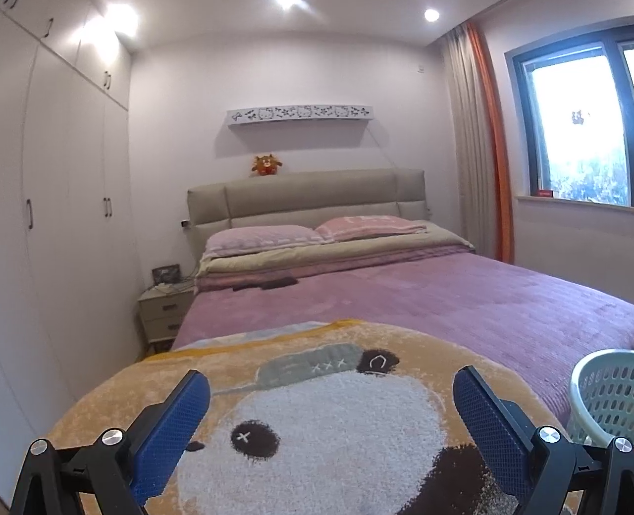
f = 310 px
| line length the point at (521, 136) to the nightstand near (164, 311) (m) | 2.98 |
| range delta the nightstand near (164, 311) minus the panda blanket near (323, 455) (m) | 1.69 |
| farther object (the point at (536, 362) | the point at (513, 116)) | point at (513, 116) |
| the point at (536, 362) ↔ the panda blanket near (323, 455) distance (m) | 0.63 |
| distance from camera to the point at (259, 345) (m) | 0.44 |
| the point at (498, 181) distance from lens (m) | 2.11 |
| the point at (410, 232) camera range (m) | 1.89 |
